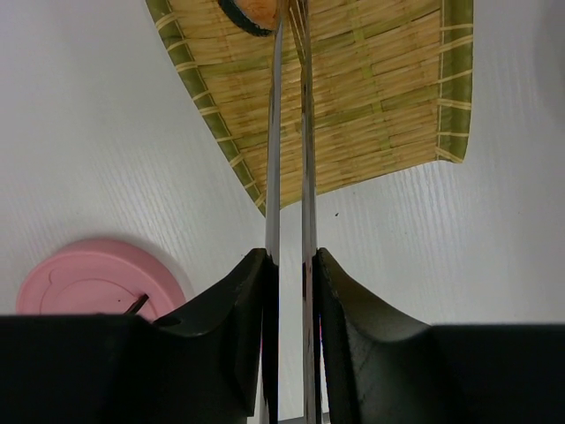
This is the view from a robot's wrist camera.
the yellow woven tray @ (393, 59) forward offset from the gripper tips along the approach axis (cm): 12
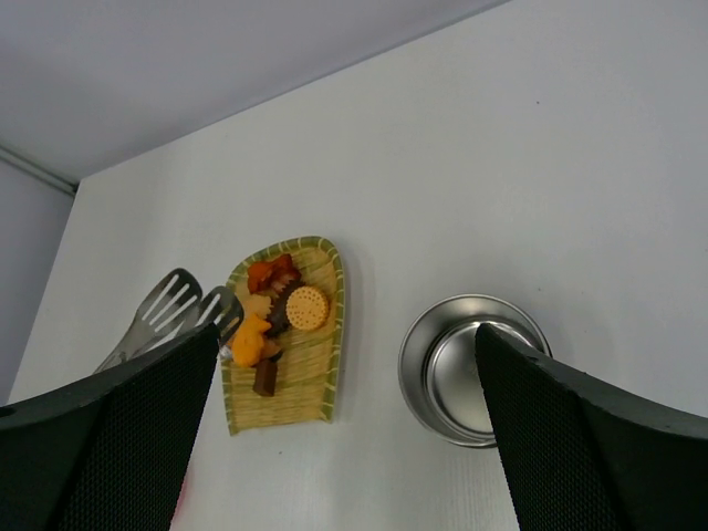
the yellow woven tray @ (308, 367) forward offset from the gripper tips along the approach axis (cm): 13
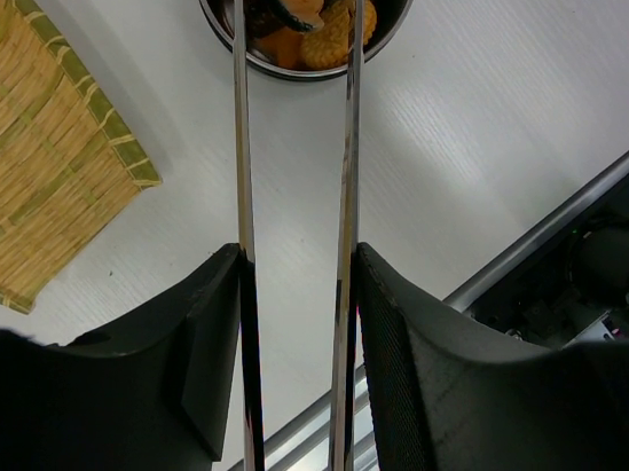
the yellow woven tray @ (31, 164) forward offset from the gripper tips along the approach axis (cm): 11
